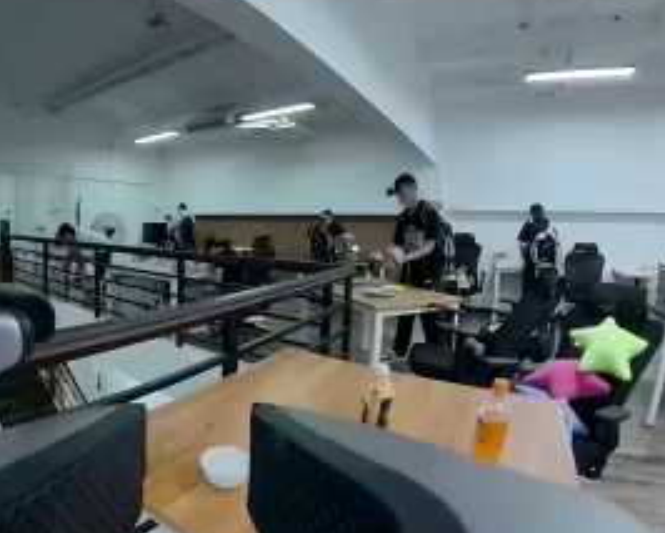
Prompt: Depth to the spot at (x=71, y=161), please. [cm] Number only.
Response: 514.3

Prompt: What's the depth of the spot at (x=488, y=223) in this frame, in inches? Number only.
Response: 233.1

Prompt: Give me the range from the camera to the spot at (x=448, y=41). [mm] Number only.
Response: 4499

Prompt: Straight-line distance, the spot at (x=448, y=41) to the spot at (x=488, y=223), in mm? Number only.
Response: 2669

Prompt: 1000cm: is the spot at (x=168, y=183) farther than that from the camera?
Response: no

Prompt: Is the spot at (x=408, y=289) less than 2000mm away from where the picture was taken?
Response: no

